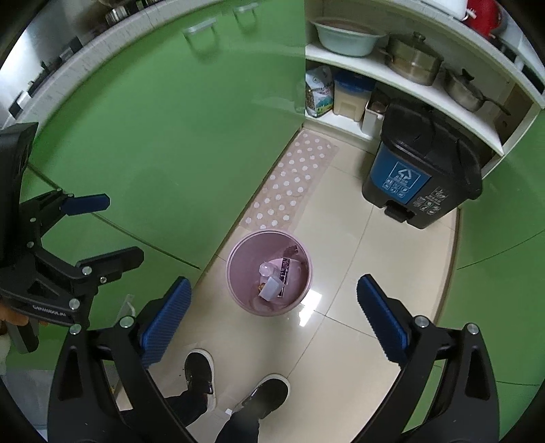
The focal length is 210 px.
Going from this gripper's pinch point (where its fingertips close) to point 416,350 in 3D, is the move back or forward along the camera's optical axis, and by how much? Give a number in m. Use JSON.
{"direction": "back", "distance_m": 0.080}

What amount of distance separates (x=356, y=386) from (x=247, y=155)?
0.926 m

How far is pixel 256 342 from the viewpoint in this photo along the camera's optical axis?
0.667 m

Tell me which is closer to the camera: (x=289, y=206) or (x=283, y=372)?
(x=283, y=372)

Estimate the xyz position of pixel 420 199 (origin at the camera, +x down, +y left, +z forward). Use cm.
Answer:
(-7.7, -52.8, 61.2)

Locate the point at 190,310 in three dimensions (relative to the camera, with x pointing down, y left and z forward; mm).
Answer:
(351, 325, 729)

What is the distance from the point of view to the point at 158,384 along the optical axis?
0.607 meters

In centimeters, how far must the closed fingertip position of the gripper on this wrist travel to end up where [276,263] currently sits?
55.8

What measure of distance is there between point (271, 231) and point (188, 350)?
0.607 meters

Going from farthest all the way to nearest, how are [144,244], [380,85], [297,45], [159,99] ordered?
[380,85] > [297,45] > [144,244] > [159,99]

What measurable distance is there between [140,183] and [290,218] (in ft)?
1.993

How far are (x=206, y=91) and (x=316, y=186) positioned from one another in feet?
2.088

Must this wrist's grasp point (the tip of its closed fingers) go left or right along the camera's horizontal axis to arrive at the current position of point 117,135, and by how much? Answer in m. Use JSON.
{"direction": "left", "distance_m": 0.234}

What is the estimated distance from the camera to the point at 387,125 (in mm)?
524

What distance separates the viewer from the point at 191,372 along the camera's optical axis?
591 mm

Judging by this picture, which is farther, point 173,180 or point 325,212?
point 325,212

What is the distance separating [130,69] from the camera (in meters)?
0.186

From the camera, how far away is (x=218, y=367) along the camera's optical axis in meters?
0.637

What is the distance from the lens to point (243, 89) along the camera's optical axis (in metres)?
0.450

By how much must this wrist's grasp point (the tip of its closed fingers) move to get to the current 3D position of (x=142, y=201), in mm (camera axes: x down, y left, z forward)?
(-73, 249, 213)

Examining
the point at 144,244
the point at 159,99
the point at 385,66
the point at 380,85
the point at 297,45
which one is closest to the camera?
the point at 159,99

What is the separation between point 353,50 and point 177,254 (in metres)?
0.950

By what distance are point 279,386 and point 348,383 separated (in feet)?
0.855

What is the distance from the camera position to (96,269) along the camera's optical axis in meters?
0.094

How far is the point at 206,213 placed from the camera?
0.583 m

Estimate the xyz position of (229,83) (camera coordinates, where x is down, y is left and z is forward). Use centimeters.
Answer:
(-31.2, 9.8, 39.5)

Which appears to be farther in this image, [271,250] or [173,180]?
[271,250]
